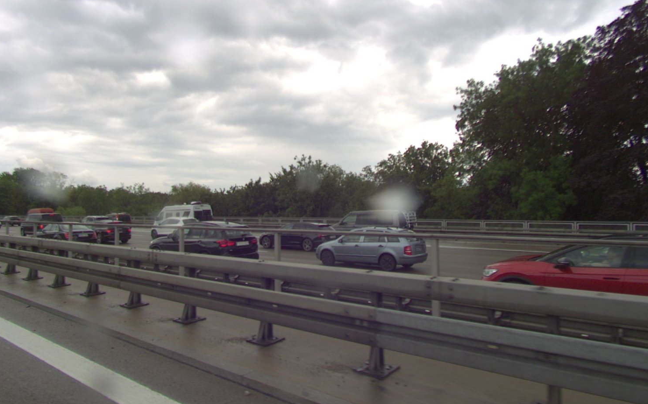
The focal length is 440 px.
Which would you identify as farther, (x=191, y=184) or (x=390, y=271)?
(x=191, y=184)

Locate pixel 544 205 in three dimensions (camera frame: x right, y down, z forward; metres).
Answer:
(15.80, 0.24, 33.14)

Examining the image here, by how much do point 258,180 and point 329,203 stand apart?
1485cm

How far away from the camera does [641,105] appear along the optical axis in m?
30.6

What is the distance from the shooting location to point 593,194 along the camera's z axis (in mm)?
39349

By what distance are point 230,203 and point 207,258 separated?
48580mm

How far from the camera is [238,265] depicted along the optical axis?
44.8 ft

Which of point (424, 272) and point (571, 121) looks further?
point (571, 121)

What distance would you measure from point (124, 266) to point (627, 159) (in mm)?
32213

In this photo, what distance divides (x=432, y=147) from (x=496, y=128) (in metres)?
40.1

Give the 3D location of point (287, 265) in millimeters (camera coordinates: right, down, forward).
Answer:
(-1363, 2282, 15972)

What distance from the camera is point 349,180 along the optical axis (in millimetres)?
58276

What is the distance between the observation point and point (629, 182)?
3164cm

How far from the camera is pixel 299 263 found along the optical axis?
55.3ft

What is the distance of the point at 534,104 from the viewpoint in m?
37.9

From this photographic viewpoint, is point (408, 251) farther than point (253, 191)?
No

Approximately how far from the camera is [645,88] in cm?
3312

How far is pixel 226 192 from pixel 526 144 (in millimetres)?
40928

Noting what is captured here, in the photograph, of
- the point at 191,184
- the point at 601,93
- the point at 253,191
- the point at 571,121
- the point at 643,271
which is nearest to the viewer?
the point at 643,271

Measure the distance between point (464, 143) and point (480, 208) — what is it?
17677 millimetres

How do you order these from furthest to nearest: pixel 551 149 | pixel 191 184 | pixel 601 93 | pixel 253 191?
pixel 191 184
pixel 253 191
pixel 551 149
pixel 601 93

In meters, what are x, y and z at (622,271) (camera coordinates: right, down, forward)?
(4.83, 1.10, 7.55)

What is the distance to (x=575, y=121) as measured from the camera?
4255cm
